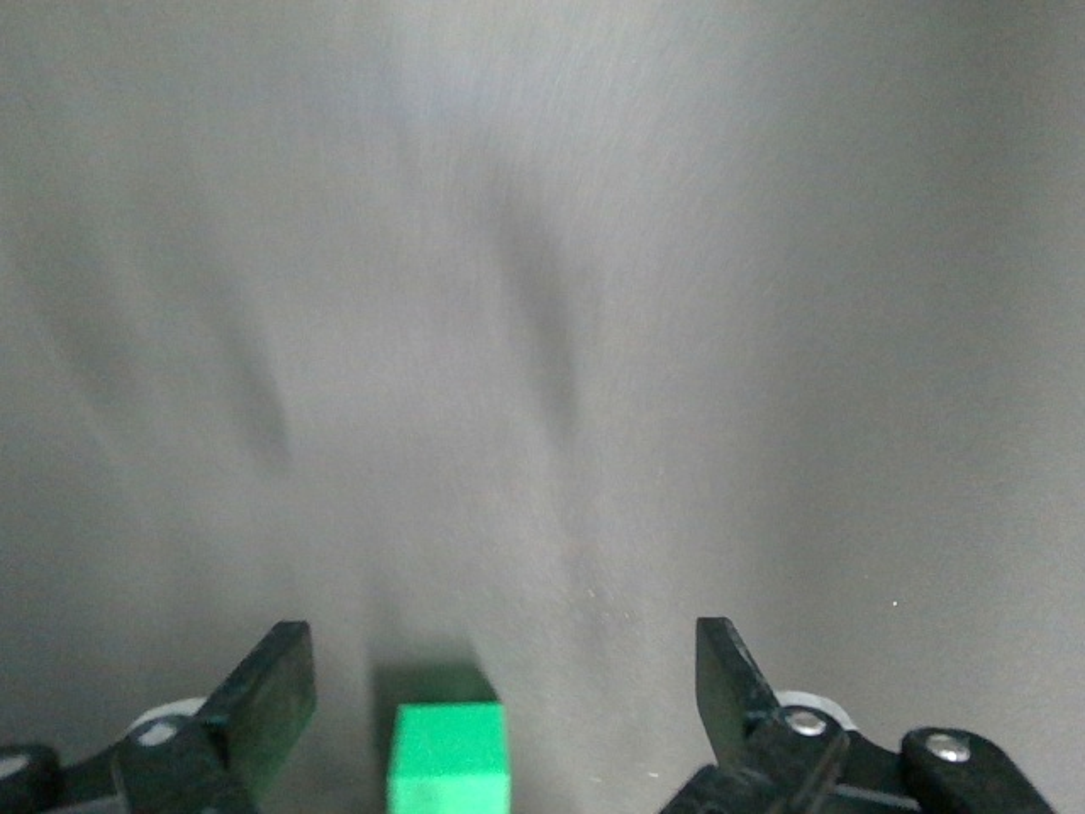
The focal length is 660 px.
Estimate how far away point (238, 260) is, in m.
0.190
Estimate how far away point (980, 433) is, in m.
0.236
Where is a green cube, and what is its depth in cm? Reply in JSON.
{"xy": [450, 760], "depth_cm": 20.5}
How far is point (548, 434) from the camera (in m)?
0.215
